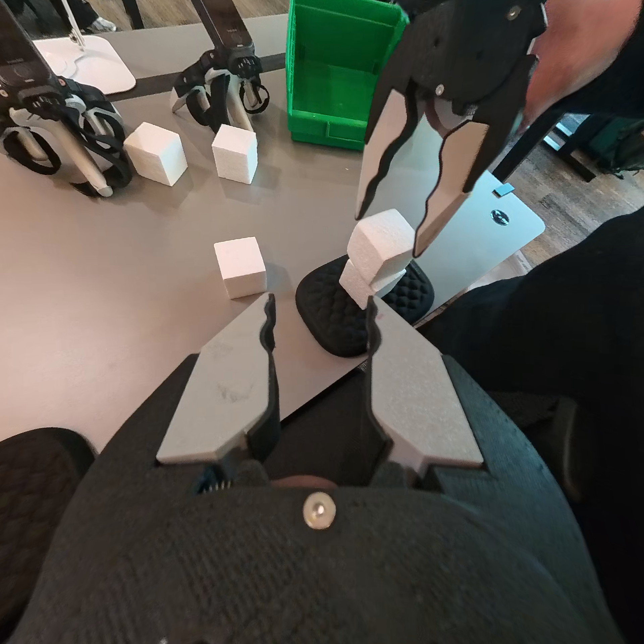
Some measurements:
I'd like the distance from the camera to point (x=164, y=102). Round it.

18 inches

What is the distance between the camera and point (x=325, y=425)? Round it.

12 inches

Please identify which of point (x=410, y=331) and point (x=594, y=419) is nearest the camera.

Point (x=410, y=331)

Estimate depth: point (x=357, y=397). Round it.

12 inches

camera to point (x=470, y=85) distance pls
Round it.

7 inches

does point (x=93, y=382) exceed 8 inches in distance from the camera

Yes

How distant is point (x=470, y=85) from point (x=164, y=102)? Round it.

20 inches

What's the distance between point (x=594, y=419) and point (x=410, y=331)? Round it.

5 inches

